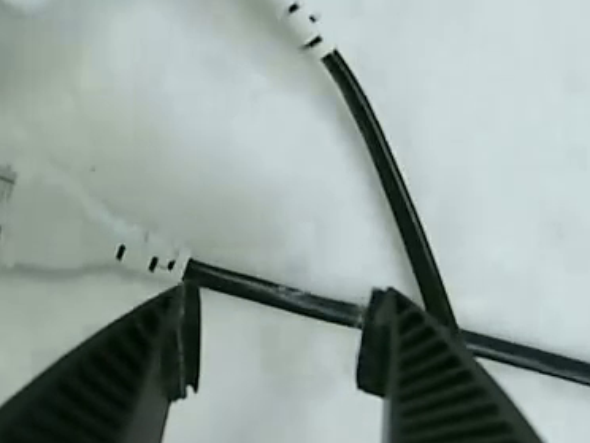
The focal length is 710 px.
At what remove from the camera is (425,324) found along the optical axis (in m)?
0.118

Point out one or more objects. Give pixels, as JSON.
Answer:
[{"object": "black cord", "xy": [259, 291]}]

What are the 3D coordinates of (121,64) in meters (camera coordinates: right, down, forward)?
(-0.034, -0.030, 0.137)

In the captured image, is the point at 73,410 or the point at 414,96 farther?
the point at 414,96

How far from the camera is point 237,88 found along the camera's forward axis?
138mm

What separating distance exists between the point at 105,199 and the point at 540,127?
0.285 feet

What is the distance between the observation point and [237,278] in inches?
5.73

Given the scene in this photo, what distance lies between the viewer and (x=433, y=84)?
0.140 metres

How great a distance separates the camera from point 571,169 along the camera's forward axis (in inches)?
5.66

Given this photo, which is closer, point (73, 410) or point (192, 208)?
point (73, 410)

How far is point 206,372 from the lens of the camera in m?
0.150

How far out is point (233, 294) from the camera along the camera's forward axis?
14.6cm

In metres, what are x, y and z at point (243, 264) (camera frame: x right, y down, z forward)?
(-0.011, 0.009, 0.145)

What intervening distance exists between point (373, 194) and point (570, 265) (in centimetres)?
4.2

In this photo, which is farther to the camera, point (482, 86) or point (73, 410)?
point (482, 86)

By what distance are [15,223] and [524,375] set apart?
0.109 m

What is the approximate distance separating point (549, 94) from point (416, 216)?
0.034m

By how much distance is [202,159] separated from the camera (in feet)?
0.460
